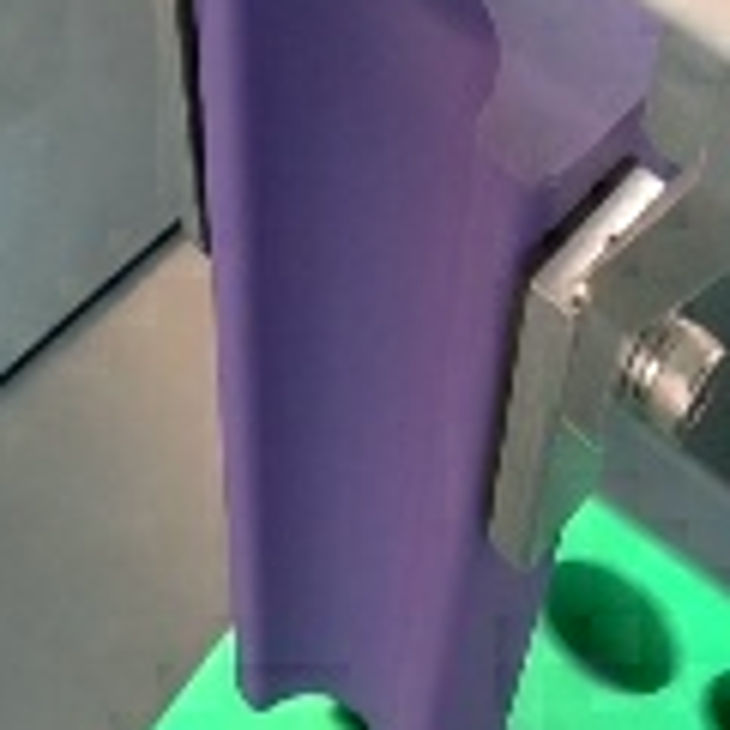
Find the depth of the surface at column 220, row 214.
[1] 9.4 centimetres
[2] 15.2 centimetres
2

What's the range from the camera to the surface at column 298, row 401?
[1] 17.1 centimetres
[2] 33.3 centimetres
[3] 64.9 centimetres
1

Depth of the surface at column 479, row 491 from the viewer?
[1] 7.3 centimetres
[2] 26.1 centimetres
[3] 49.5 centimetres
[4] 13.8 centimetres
4

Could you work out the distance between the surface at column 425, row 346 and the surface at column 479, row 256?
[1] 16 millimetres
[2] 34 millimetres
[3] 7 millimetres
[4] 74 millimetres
2

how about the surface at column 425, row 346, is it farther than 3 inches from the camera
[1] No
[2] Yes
2

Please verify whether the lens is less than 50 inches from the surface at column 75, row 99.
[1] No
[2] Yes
2

